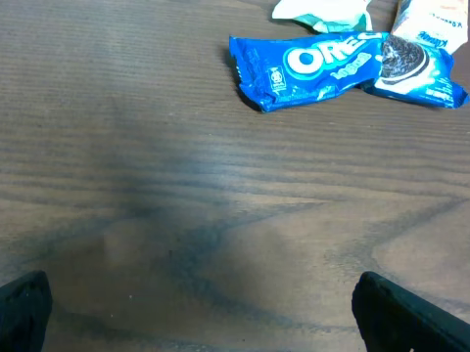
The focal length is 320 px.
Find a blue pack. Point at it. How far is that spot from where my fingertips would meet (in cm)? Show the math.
Where the fingertips would meet: at (196, 289), depth ≈ 9.5 cm
Blue pack: at (299, 71), depth ≈ 21.6 cm
Ahead = object depth − fingertip depth = 21.6 − 9.5 = 12.1 cm
Right of the fingertips ≈ 6.9 cm
Down from the fingertips ≈ -10.5 cm
Straight-line distance = √(ahead² + right² + down²) = √(12.1² + 6.9² + (-10.5)²) = 17.4 cm
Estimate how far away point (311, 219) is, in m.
0.198
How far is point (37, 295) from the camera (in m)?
0.093
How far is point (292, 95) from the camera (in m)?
0.216
